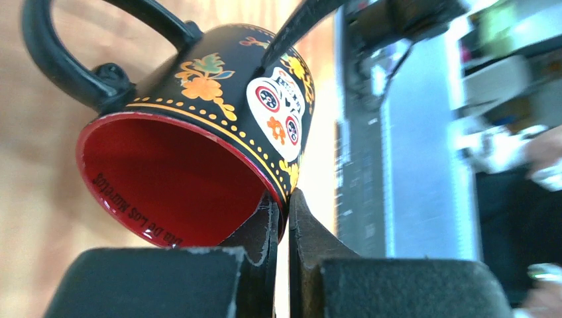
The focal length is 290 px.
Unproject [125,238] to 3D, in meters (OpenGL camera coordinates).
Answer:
(-0.106, -0.051, -0.188)

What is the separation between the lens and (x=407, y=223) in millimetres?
466

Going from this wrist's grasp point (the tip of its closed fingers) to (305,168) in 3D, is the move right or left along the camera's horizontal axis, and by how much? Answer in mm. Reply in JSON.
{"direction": "right", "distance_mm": 23}

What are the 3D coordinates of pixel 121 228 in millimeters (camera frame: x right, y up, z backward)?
(-108, -44, -187)

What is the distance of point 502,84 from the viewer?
221.4 cm

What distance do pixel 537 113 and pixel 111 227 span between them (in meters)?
3.51

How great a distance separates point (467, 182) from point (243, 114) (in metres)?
0.78

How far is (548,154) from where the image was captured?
2.283 feet

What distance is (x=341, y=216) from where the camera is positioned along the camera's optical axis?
35.0 cm

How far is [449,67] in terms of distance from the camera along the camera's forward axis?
2.470 ft

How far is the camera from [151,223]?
16.5 centimetres

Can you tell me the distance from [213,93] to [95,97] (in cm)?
4.7

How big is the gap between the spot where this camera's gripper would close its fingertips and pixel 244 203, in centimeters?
3.8

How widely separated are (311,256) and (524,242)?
0.88m

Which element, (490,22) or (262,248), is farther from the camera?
(490,22)

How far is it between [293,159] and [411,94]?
495 mm

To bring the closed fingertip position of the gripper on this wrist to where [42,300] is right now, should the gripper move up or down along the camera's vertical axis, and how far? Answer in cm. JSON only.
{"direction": "down", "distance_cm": 5.9}

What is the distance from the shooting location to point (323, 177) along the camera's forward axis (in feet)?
1.11

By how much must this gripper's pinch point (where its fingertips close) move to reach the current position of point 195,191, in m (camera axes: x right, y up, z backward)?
(-0.056, -0.001, -0.034)

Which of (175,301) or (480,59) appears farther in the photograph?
(480,59)

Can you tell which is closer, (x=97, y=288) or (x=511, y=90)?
(x=97, y=288)

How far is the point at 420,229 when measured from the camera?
1.624ft

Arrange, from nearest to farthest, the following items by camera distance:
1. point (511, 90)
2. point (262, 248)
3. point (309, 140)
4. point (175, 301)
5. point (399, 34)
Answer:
point (175, 301) → point (262, 248) → point (309, 140) → point (399, 34) → point (511, 90)

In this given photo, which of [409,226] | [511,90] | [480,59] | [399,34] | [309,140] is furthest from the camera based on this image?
[480,59]

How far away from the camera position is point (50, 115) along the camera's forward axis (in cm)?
16.9

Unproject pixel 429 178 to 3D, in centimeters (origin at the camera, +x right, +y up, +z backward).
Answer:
(28.0, -3.3, -55.6)

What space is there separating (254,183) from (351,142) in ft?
0.78
